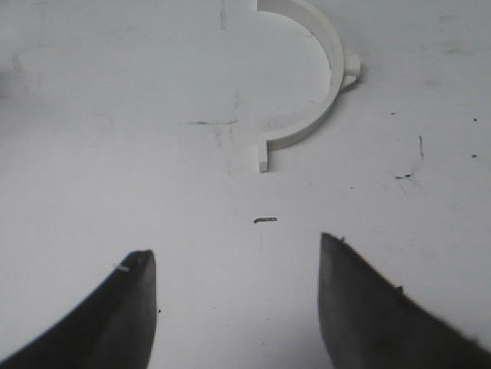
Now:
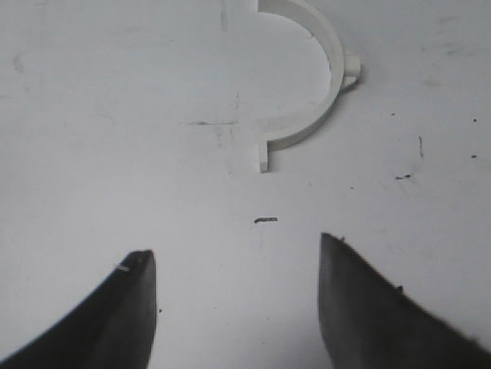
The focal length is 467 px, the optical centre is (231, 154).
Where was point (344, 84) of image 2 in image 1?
[344, 83]
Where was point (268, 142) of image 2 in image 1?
[268, 142]
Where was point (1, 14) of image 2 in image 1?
[0, 13]
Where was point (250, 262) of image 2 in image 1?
[250, 262]
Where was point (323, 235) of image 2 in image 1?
[322, 235]
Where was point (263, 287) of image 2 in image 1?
[262, 287]
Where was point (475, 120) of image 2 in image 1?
[475, 120]
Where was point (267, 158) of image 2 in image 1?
[267, 158]
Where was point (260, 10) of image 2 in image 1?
[259, 8]
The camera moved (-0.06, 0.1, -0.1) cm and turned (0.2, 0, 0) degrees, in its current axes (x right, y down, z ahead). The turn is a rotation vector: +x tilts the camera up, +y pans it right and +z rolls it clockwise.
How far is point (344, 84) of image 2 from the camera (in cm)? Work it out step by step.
In image 1: (344, 83)
Lens distortion: small
Corrected for the turn = (344, 83) rotated by (-0.2, 0, 0) degrees = (344, 85)
Disparity in y = 85 - 84 = 1 px, too small to triangulate
Depth: about 33.3 cm
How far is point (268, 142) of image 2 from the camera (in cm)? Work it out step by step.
In image 1: (268, 142)
Lens distortion: small
Corrected for the turn = (268, 142) rotated by (-0.2, 0, 0) degrees = (268, 144)
Disparity in y = 144 - 142 = 2 px, too small to triangulate
Depth: about 31.4 cm
